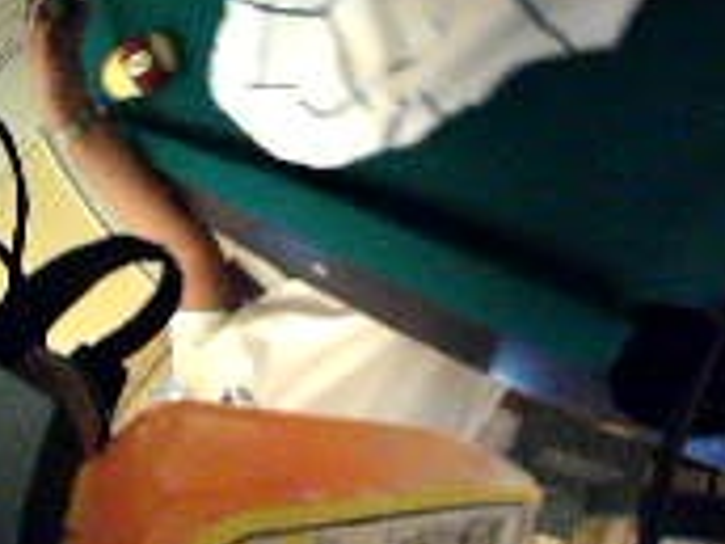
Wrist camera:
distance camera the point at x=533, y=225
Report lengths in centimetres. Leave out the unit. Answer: 15.5
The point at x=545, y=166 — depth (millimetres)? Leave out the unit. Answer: 129
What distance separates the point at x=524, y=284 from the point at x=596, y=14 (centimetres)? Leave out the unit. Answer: 12.8
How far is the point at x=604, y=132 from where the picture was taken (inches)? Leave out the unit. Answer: 4.0
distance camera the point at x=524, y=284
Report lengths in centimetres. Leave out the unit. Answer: 15.7
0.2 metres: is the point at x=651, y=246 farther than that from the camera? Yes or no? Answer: No.
